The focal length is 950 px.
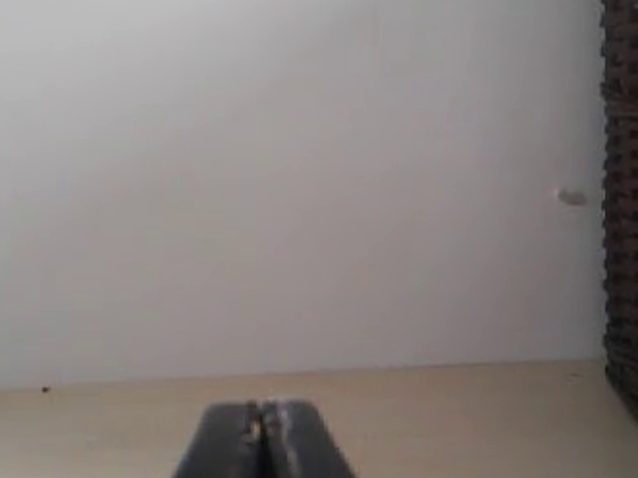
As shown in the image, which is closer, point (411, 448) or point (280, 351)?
point (411, 448)

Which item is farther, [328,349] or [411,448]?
[328,349]

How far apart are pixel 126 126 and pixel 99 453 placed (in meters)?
0.214

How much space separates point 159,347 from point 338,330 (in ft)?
0.425

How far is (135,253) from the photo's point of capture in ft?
2.153

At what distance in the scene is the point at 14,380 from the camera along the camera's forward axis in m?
0.684

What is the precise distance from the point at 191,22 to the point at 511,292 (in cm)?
28.7

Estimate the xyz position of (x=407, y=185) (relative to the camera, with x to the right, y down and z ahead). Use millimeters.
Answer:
(60, -36, 647)

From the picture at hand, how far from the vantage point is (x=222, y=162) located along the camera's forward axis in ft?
2.094

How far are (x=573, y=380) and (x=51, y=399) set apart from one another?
0.360 m

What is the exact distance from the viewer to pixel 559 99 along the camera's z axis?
0.631m

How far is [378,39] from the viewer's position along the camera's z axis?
0.616m

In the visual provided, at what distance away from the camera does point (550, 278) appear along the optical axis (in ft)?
2.200

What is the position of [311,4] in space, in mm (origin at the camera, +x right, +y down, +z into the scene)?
(-5, -151, 608)

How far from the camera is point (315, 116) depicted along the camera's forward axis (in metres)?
0.630

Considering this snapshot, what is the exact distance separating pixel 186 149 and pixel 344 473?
0.550m

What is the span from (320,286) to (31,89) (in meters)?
0.239

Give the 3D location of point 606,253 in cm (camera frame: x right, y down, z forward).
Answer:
(18.7, 0.9, 63.7)

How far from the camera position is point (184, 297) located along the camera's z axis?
66.7 centimetres

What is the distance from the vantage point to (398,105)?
0.629m
